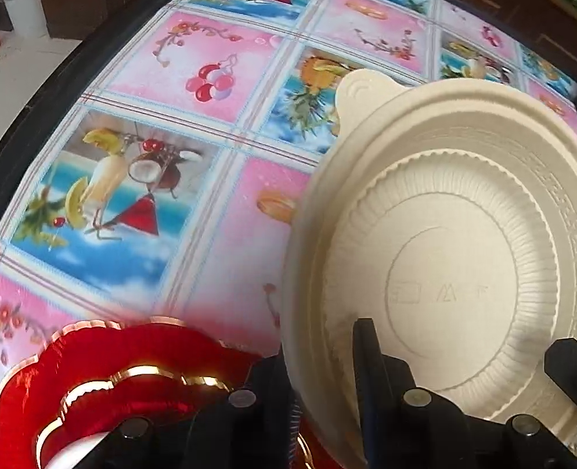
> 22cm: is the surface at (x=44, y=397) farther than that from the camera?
No
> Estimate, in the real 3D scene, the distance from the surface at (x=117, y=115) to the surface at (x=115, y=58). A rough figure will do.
Roughly 8cm
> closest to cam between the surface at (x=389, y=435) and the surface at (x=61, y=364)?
The surface at (x=389, y=435)
